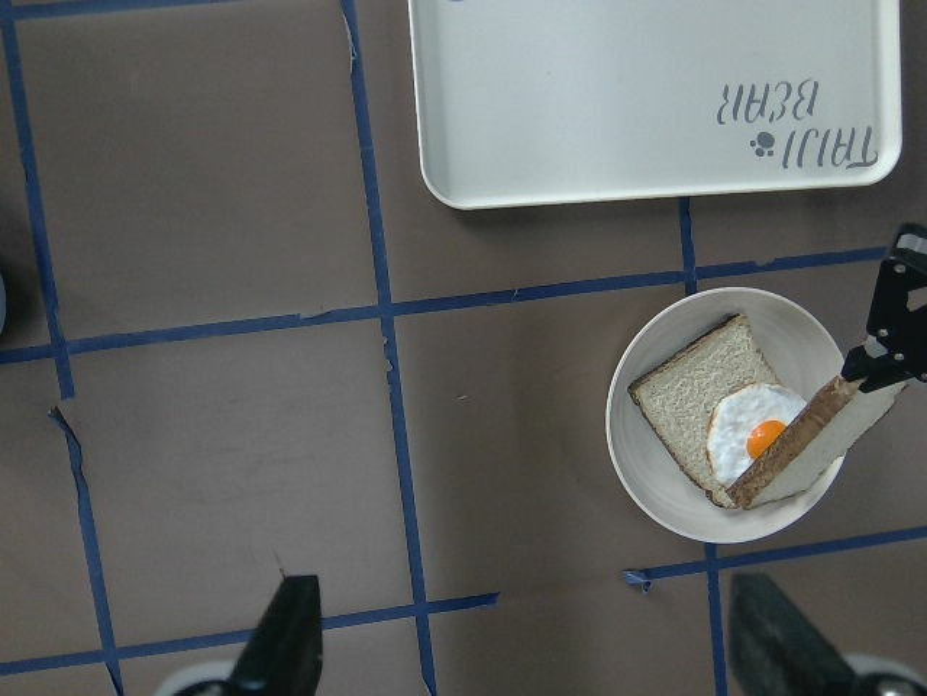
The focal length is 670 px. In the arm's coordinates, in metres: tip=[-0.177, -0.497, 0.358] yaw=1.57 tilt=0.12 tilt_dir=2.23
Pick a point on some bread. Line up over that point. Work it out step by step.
Bread: pixel (842, 412)
Where the gripper would land: (443, 406)
Gap right in the image ≈ 0.243 m
Gap up in the image ≈ 0.005 m
Image right, in the arm's axes = (cos(yaw), sin(yaw)) = (cos(1.57), sin(1.57)) = (0.001, 1.000)
Image up, in the arm's axes = (-sin(yaw), cos(yaw)) = (-1.000, 0.001)
Move = gap right × image right + gap up × image up = 0.243 × (0.001, 1.000) + 0.005 × (-1.000, 0.001) = (-0.005, 0.243) m
Goal = tip + move = (-0.177, -0.497) + (-0.005, 0.243) = (-0.182, -0.254) m
Distance to move = √((-0.005)² + 0.243²) = 0.243 m
Lined up before the move (within 0.02 m)? 0.243 ≥ 0.02, so no
